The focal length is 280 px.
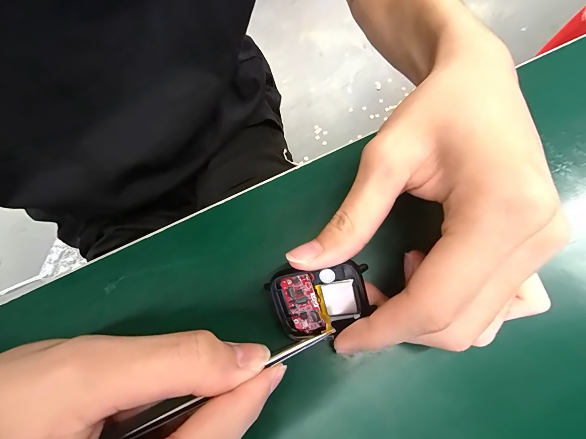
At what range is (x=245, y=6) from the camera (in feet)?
0.757

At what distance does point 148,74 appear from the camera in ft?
0.842

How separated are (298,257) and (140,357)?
2.67 inches

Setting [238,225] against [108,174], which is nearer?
[238,225]

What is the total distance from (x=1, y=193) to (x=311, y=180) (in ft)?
0.934

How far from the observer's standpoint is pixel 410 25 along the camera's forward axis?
0.196 metres

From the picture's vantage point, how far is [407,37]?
0.654 ft

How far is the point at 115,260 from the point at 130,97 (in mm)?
178

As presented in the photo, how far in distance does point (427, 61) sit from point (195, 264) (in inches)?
7.53

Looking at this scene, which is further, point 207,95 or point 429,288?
point 207,95

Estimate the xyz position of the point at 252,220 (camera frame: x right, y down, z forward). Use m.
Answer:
(-0.027, 0.001, 0.182)

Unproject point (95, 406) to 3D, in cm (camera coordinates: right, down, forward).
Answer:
(-6.2, 5.8, 8.6)

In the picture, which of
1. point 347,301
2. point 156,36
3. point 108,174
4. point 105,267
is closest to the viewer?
point 347,301

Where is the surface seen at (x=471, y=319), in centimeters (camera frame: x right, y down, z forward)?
(6.6, 3.7, 10.3)

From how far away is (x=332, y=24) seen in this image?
4.118 feet

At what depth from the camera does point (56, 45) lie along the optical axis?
0.224 metres

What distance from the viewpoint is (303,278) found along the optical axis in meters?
0.131

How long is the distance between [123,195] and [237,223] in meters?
0.184

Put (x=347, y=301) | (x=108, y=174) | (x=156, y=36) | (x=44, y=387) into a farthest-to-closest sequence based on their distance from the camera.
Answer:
(x=108, y=174) > (x=156, y=36) > (x=347, y=301) > (x=44, y=387)

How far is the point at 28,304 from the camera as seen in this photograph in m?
0.159

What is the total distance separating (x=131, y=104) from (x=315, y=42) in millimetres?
1275

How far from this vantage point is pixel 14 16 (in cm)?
20.6

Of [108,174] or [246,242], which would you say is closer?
[246,242]
